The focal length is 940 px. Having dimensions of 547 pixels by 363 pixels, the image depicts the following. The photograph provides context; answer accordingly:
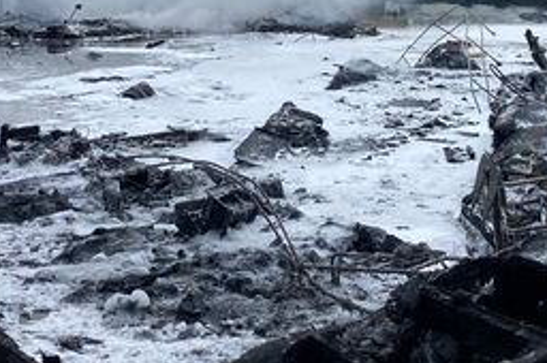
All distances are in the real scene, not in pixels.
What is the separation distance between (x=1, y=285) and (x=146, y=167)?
8.95 feet

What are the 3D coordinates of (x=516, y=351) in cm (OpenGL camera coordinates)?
(130, -91, -504)

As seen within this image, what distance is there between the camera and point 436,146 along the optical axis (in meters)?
12.2

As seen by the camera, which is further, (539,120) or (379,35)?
(379,35)

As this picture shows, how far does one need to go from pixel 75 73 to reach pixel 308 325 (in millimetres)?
14478

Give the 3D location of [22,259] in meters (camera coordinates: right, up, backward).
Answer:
(-2.11, -0.65, -8.27)

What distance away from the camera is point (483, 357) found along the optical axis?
529 cm

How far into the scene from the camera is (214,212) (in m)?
8.69

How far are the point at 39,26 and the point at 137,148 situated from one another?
1811 centimetres

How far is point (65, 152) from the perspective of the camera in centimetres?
1161

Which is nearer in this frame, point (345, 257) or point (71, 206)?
point (345, 257)

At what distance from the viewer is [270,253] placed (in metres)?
8.12

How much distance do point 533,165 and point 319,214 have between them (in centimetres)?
213

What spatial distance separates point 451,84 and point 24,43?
13550 mm

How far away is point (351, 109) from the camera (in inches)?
589

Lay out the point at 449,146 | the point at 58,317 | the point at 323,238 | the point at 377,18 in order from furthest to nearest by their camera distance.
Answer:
the point at 377,18, the point at 449,146, the point at 323,238, the point at 58,317

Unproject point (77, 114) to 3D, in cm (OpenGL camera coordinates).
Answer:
(-308, 108, -1522)

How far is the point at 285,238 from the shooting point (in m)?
8.01

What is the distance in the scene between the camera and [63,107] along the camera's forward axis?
15.9 meters

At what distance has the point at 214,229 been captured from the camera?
341 inches

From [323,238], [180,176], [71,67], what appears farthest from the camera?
[71,67]

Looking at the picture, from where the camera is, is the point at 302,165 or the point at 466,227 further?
the point at 302,165

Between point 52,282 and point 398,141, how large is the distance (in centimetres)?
602
